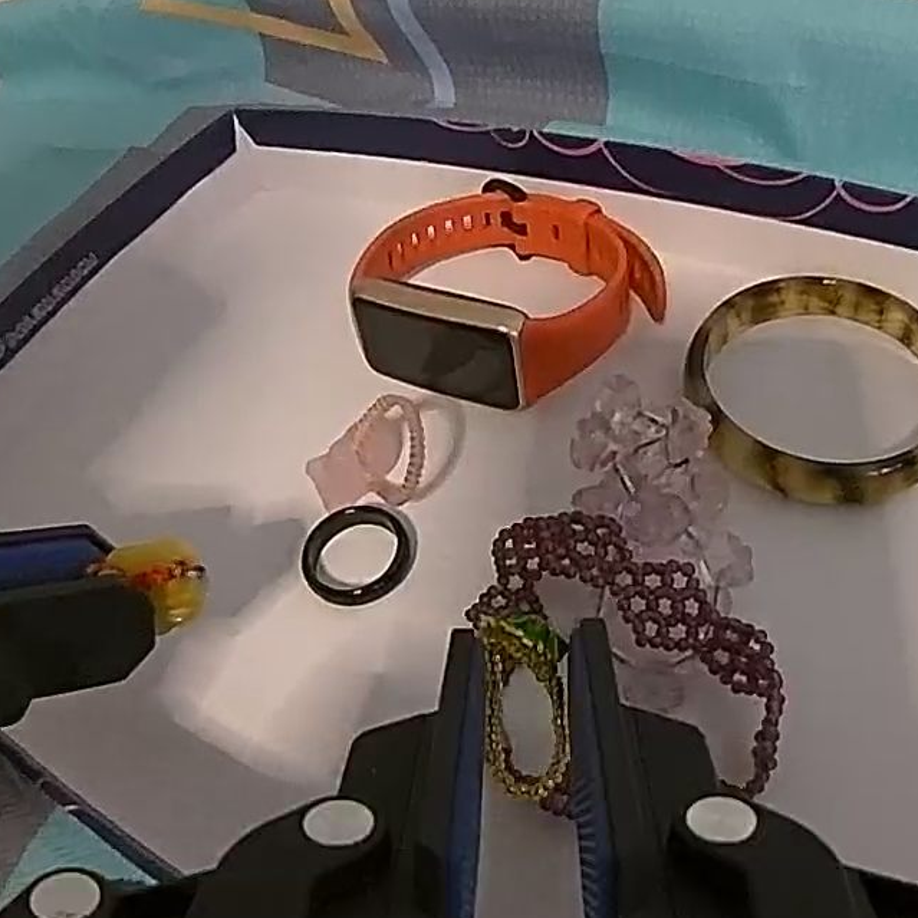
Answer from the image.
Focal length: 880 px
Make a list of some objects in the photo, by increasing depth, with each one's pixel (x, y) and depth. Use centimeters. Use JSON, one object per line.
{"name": "purple beaded bracelet", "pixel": [664, 605], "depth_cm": 13.7}
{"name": "orange smartwatch", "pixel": [480, 352], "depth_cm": 18.2}
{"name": "pink beaded ring", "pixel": [382, 453], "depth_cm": 18.6}

